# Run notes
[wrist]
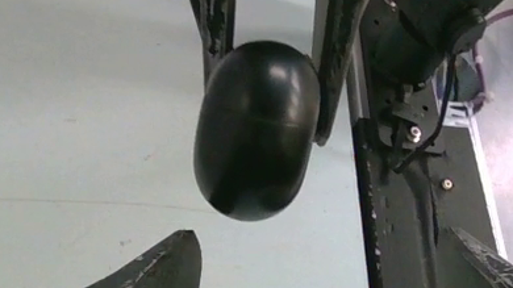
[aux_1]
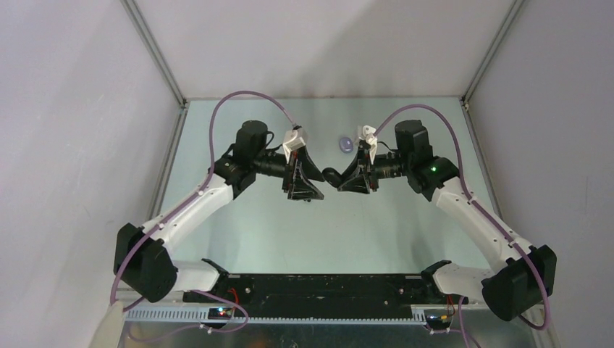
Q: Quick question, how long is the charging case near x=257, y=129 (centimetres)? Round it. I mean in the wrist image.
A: about 4 cm
